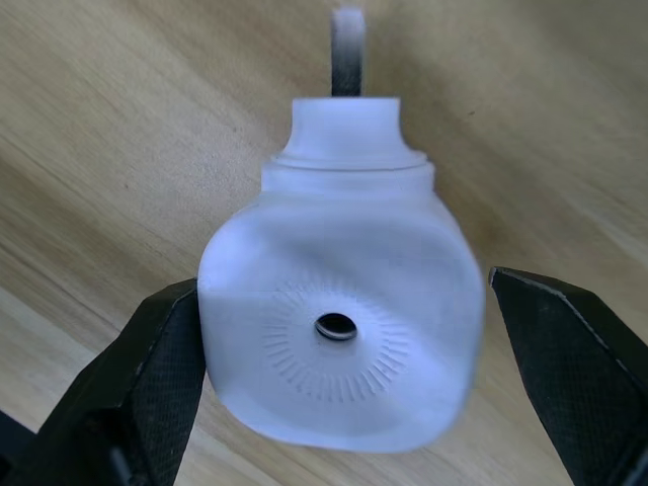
1. Which is nearest the camera out of the point at (x=394, y=236) and the point at (x=24, y=218)?
the point at (x=394, y=236)
2. If you measured straight from the mosquito repellent heater located at (x=339, y=338) to the point at (x=81, y=315) with a ruler, what would you get? No need to be exact.
4 in
3. Give me the range from the camera to the mosquito repellent heater located at (x=339, y=338). No need to be exact.
3 in
4. From where this photo was taken, how far away is the point at (x=319, y=457)? No need to be exact.
6 in
5. Where along the depth axis is the point at (x=81, y=315), counting from the camera? No need to be exact.
5 in
